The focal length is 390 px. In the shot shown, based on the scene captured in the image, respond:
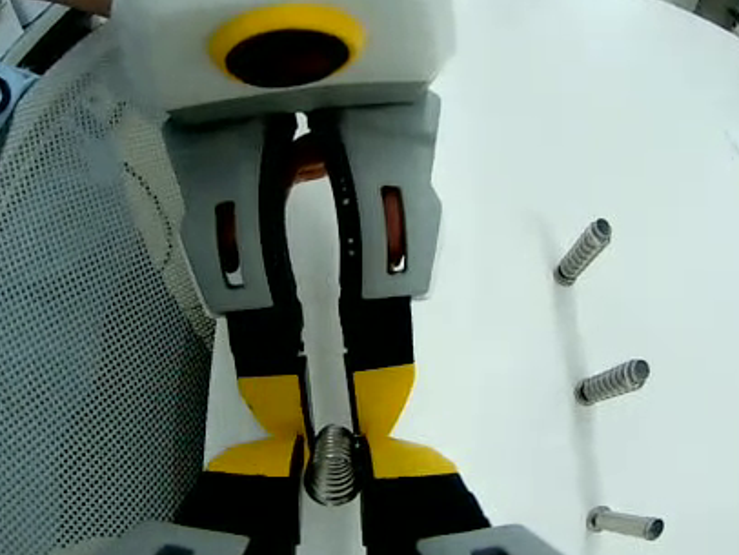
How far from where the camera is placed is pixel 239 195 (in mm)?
108

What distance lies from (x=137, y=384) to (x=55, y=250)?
0.104 meters

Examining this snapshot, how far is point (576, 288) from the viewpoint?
23.4cm

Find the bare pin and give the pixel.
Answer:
(627,526)

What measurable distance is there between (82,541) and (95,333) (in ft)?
0.452

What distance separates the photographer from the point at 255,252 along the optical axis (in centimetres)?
11.2

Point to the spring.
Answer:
[330, 464]

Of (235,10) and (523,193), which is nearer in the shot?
(235,10)

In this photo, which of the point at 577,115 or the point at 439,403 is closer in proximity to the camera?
the point at 439,403

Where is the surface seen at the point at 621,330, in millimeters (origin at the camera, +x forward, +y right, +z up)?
(219, 172, -38)

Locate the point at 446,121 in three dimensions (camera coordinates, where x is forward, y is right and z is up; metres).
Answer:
(0.302, 0.068, 0.131)

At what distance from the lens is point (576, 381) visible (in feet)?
0.680

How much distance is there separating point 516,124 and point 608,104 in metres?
0.134

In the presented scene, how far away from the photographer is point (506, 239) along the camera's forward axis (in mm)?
251

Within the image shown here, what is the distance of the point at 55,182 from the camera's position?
173mm

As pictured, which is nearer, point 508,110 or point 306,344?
point 306,344

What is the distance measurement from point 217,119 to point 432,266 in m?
0.078

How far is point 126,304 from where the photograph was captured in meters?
0.223

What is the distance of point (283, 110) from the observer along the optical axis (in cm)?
10.0
